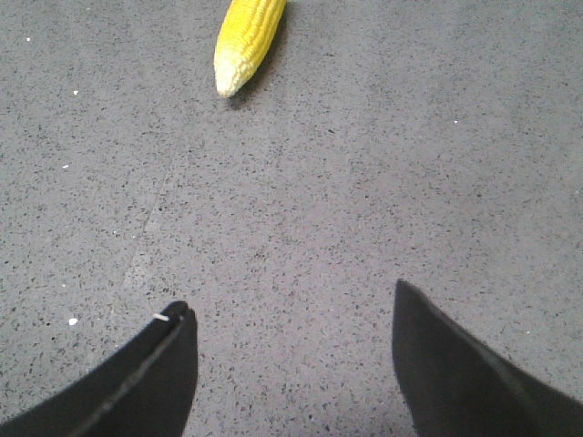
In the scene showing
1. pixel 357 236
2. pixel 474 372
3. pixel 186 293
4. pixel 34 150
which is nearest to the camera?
pixel 474 372

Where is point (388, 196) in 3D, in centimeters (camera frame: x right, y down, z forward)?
(7.4, -0.9, 33.1)

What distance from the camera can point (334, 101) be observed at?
1.305ft

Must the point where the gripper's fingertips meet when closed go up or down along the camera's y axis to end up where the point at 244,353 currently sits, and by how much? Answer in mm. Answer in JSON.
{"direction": "down", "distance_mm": 52}

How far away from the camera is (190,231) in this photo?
31.1 centimetres

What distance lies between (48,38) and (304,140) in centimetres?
29.3

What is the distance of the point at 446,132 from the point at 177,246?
23.5 cm

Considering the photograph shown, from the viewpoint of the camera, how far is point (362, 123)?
38.0cm

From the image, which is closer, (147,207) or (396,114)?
(147,207)

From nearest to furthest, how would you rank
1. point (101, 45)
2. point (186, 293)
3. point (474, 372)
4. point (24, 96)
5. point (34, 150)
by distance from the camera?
point (474, 372) → point (186, 293) → point (34, 150) → point (24, 96) → point (101, 45)

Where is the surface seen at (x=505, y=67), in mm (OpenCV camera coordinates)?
(204, -132, 427)

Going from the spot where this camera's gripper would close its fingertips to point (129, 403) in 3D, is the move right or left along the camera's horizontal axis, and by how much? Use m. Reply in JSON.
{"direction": "left", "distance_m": 0.029}

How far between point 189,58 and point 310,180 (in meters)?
0.19

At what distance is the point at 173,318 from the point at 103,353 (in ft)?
0.61

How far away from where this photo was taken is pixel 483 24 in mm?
475

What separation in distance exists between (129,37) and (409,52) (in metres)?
0.28

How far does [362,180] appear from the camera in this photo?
0.34m

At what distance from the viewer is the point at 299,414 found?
239 mm

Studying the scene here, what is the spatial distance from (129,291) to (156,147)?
0.13 meters

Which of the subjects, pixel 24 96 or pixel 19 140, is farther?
pixel 24 96

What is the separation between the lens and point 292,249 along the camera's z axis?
0.990 feet

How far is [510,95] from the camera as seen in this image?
402mm

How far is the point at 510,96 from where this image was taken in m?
0.40

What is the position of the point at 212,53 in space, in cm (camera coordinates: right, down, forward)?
(-7.5, -15.2, 44.2)

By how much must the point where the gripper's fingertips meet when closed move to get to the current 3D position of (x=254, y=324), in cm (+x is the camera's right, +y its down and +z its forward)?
(-2.3, 3.8, 15.3)

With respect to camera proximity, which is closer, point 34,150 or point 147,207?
point 147,207

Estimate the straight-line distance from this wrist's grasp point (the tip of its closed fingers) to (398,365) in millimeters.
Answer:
26
